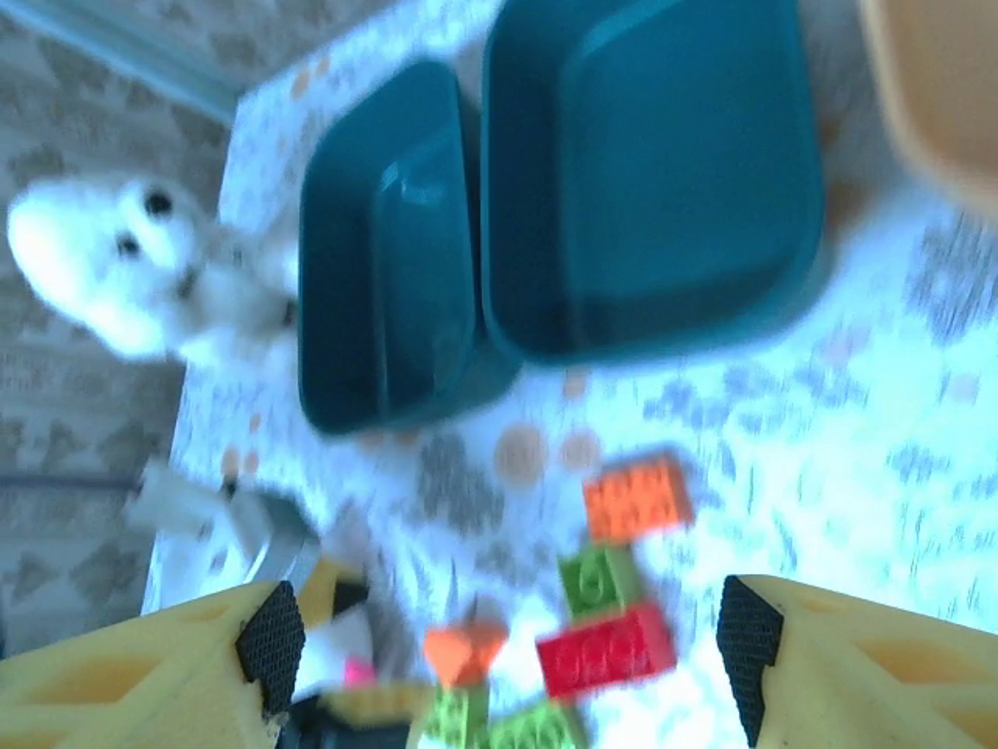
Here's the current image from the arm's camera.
Considering the gripper fingers open to 3 inches, is the green brick near (601, 581) narrow enough to fit between them? -> Yes
Pretend the robot grabs the orange container near (933, 47) and brings it to the lime green lego near (541, 718). Does the gripper carry it left or right in the frame? -> Left
Which way must the orange container near (933, 47) move to reach the green brick near (601, 581), left or right? -> Left
To reach the lime green lego near (541, 718) in this image, which way should the orange container near (933, 47) go vertically? -> Down
In the image, is the orange container near (933, 47) down or up with respect to the green brick near (601, 581)? -> Up
